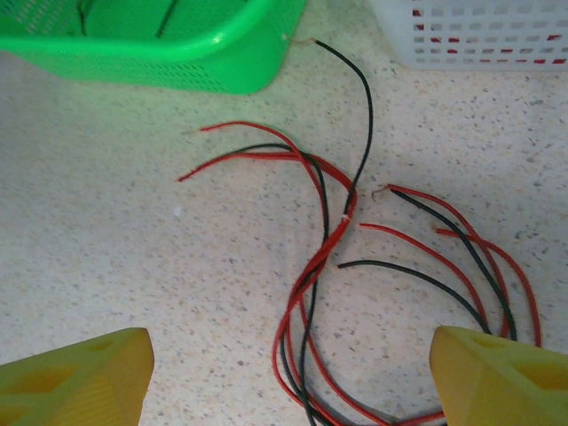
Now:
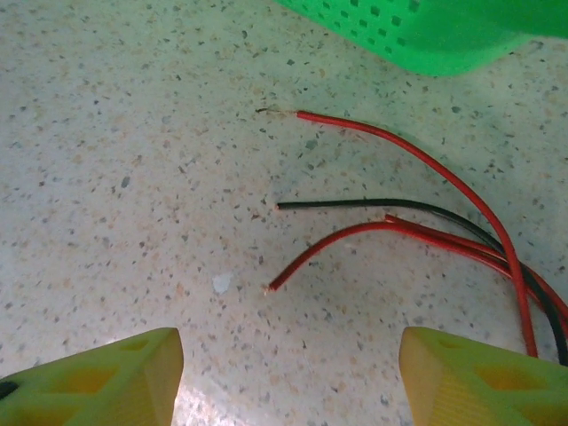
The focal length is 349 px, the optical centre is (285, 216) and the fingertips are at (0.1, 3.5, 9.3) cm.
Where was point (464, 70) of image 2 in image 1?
[267, 84]
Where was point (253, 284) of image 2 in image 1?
[190, 206]
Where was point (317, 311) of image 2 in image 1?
[220, 208]
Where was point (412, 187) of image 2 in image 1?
[253, 141]
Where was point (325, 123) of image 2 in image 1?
[212, 129]
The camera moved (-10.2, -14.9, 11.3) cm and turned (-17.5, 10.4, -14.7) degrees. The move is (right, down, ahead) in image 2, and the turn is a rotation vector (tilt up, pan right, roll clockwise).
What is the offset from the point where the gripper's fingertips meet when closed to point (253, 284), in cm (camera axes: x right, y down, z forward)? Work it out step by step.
In image 1: (190, 206)
Lens distortion: small
With the camera's turn undone = (190, 206) rotated by (17.5, -10.4, 14.7) degrees = (130, 54)
Shift in y = 54 - 284 = -230 px
Pixels from centre = 54 - 216 = -162 px
Depth = (focal length * move down - pixels from centre * move ahead) / shift = (349 * (-14.9) - (-162) * 11.3) / (-230) = (-5200.1 - (-1830.6)) / (-230) = -3369.5 / (-230) = 14.7 cm
Right of the camera = (x - centre x) * depth / focal length = (253 - 285) * 14.7 / 349 = -1.3 cm
Down from the camera = (y - centre y) * depth / focal length = (284 - 216) * 14.7 / 349 = 2.9 cm
From the fingertips = (right, down, depth) - fingertips = (-1.3, 2.9, 14.7) - (0.1, 3.5, 9.3) = (-1.4, -0.6, 5.4) cm
Between the fingers? no
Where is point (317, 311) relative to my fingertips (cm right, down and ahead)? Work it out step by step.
In image 1: (220, 208)
Lens distortion: small
With the camera's turn undone = (220, 208) rotated by (17.5, -10.4, 14.7) degrees = (164, 67)
Shift in y = 67 - 311 = -244 px
Pixels from centre = 67 - 216 = -149 px
Depth = (focal length * move down - pixels from centre * move ahead) / shift = (349 * (-14.9) - (-149) * 11.3) / (-244) = (-5200.1 - (-1683.7)) / (-244) = -3516.4 / (-244) = 14.4 cm
Right of the camera = (x - centre x) * depth / focal length = (317 - 285) * 14.4 / 349 = 1.3 cm
Down from the camera = (y - centre y) * depth / focal length = (311 - 216) * 14.4 / 349 = 3.9 cm
From the fingertips = (right, down, depth) - fingertips = (1.3, 3.9, 14.4) - (0.1, 3.5, 9.3) = (1.2, 0.4, 5.1) cm
Between the fingers? no
